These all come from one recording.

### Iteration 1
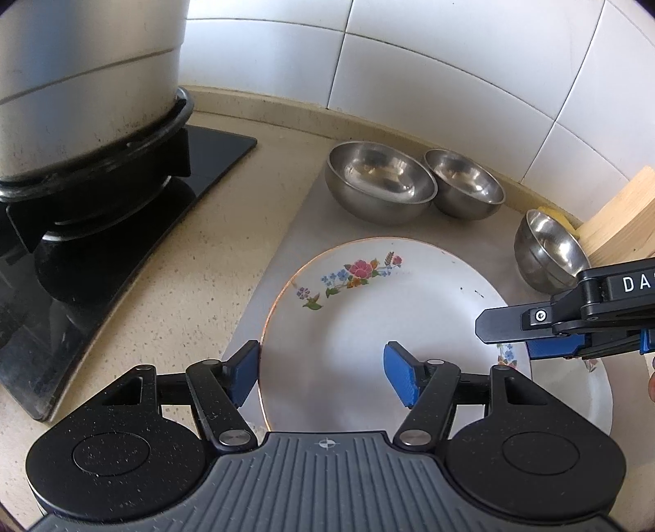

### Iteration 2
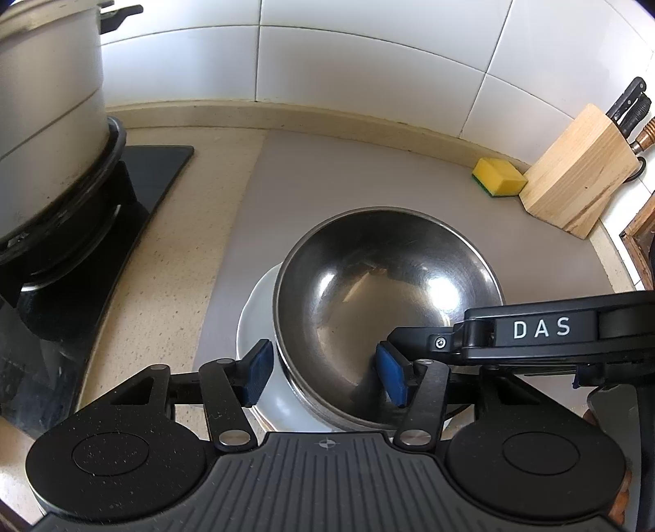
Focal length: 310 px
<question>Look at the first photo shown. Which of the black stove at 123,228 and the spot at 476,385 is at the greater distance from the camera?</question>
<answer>black stove at 123,228</answer>
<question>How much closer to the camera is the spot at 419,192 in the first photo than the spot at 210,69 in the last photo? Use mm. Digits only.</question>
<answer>46</answer>
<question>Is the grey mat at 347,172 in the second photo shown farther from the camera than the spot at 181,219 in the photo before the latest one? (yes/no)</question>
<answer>Yes</answer>
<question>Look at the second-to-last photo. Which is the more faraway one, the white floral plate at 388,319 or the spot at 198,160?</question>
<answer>spot at 198,160</answer>
